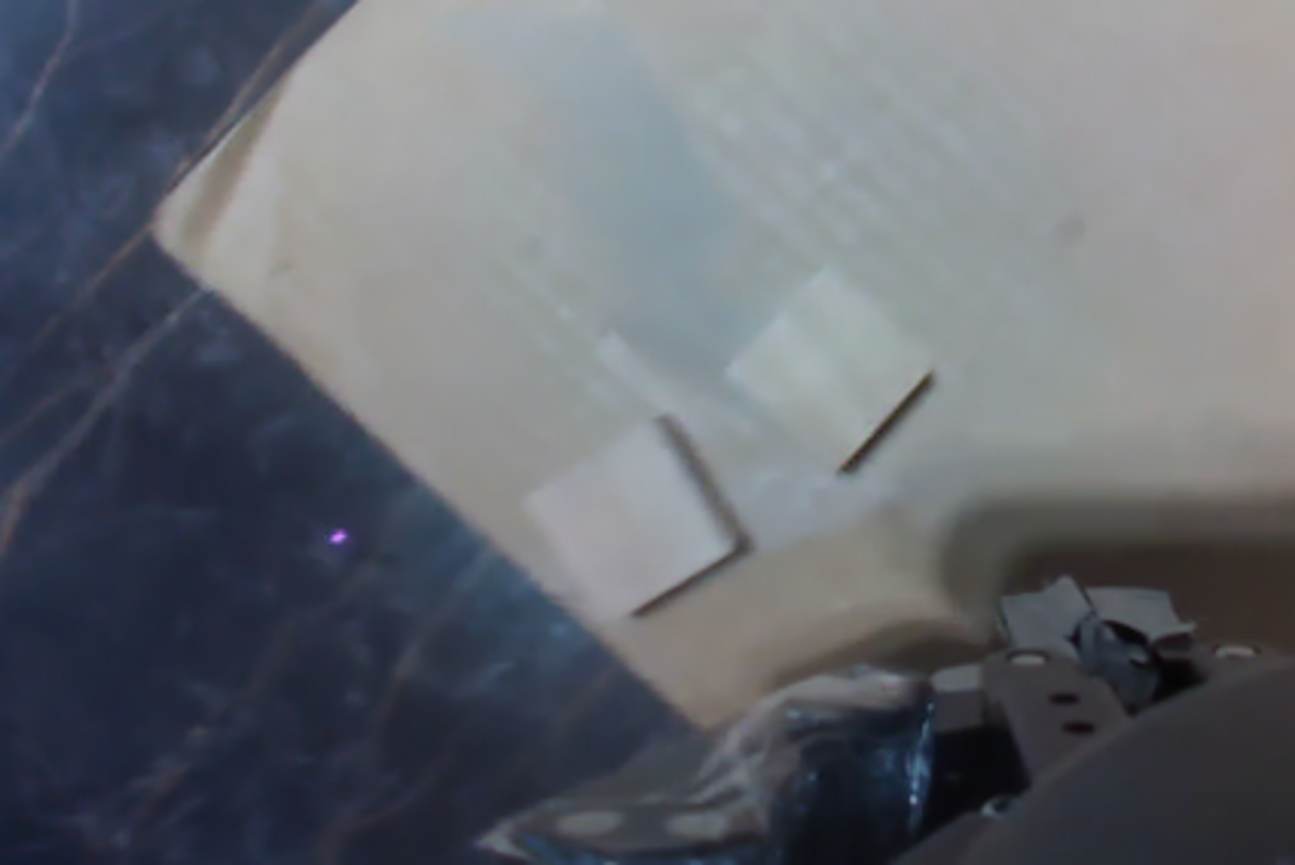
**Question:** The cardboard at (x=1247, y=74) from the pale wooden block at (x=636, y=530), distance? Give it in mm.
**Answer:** 166 mm

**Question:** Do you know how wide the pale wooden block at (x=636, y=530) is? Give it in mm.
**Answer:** 32 mm

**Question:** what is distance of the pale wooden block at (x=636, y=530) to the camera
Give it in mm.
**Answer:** 270 mm

